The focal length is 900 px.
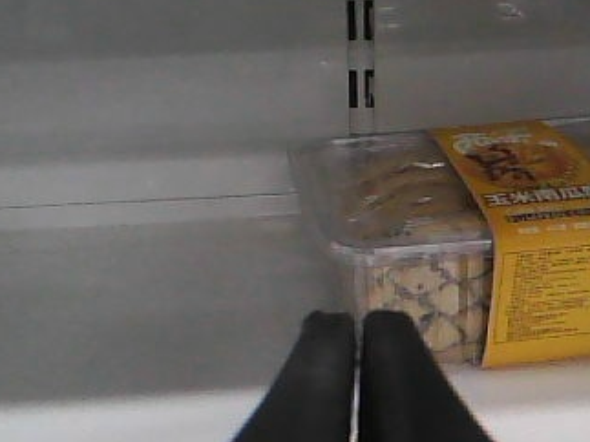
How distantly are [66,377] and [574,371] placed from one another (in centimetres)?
27.4

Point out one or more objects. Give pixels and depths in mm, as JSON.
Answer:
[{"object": "yellow label", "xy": [523, 225], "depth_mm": 437}]

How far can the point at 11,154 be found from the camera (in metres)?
0.66

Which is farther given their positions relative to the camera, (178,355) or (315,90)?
(315,90)

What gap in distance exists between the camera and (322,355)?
0.10 metres

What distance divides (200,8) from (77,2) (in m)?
0.08

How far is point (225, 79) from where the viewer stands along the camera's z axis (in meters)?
0.63

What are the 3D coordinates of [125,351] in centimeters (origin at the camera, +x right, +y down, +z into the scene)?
(-9.5, 7.3, 53.0)

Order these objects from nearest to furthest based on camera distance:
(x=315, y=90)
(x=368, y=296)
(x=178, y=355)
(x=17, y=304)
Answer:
(x=368, y=296) → (x=178, y=355) → (x=17, y=304) → (x=315, y=90)

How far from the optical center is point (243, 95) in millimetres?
633

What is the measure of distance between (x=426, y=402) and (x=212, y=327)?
0.46m

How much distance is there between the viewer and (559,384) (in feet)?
1.55

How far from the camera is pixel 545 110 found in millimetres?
634

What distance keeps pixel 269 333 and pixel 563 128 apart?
0.726 feet

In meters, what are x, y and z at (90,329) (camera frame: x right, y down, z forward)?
(-0.120, 0.064, 0.553)

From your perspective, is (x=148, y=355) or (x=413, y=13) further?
(x=413, y=13)

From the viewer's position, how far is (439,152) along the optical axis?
528 mm

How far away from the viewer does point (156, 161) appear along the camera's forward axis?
0.66 meters
